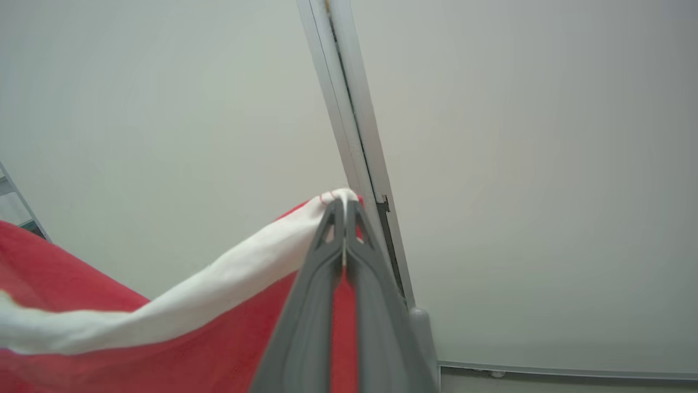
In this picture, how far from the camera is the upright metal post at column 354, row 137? 46.5 cm.
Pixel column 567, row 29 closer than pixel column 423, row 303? Yes.
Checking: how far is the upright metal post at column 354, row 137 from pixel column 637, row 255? 51.8 cm.
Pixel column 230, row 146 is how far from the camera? 51.9 cm.
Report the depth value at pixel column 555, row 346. 53.0 cm.
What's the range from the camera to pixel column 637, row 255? 42.5 cm.
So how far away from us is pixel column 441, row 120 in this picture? 42.2 cm.
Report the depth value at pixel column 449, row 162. 44.5 cm.
